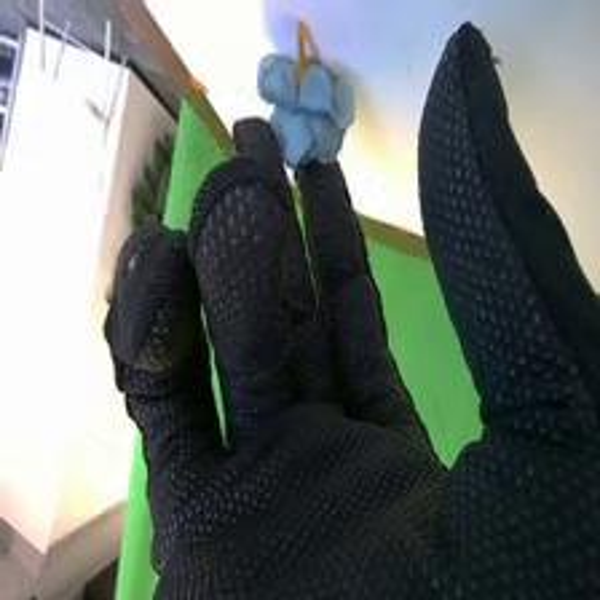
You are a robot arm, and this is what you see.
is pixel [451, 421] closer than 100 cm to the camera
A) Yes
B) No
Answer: A) Yes
